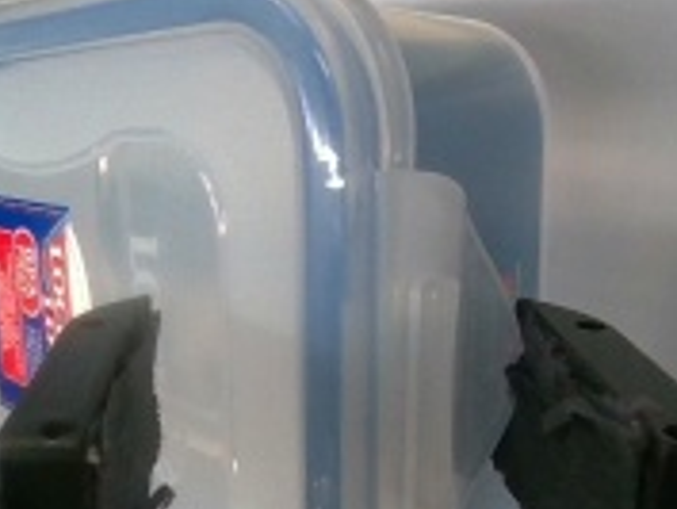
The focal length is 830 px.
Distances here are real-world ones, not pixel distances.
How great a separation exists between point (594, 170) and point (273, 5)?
90 millimetres

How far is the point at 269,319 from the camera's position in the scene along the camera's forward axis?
0.085 m

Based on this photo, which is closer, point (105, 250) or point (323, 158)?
point (323, 158)

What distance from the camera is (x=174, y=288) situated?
9.6 centimetres

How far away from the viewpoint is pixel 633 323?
0.143 metres

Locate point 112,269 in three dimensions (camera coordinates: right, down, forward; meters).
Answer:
(-0.030, 0.002, 0.109)

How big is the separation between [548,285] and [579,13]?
1.99 inches

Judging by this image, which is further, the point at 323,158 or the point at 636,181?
the point at 636,181

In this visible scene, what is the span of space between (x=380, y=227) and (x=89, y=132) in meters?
0.047

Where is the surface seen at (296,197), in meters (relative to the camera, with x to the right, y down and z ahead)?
(-0.004, -0.005, 0.080)

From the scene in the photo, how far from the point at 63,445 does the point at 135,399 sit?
0.062 ft

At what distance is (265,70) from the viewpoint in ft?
0.266

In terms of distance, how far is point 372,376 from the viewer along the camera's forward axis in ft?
0.264

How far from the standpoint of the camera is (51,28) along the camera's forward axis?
108 mm

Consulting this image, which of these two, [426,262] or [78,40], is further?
[78,40]

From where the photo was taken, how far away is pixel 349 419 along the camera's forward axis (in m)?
0.080

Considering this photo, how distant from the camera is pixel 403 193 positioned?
79 millimetres

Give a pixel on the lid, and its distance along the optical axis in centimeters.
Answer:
(204, 158), 8.9 centimeters
